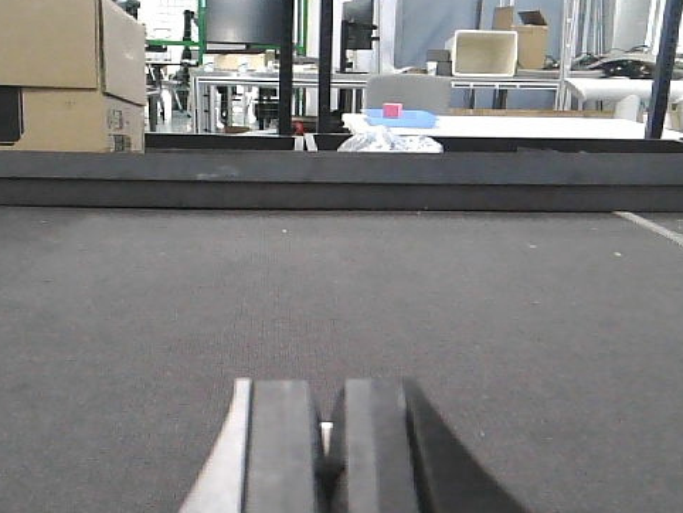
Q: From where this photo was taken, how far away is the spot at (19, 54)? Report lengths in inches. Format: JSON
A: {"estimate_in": 38.1}
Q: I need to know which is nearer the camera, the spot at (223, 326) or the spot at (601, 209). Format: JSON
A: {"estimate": "spot at (223, 326)"}
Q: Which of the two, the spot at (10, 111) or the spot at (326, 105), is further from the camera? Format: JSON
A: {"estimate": "spot at (326, 105)"}
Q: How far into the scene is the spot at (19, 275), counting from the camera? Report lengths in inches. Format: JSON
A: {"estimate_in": 28.5}
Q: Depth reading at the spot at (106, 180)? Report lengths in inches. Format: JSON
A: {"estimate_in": 39.4}
